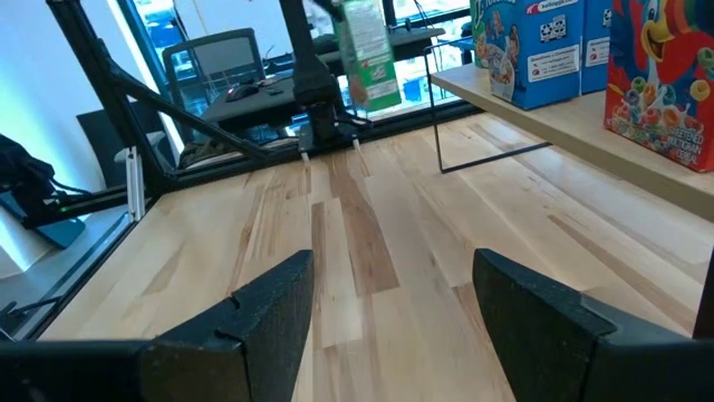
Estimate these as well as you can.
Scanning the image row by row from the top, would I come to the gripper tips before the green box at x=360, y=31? no
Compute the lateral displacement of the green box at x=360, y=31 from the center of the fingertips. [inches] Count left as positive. 0.6
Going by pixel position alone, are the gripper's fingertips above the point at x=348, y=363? yes
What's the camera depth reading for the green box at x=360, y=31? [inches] 15.4
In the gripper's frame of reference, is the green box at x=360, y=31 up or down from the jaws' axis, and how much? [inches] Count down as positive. -3.6
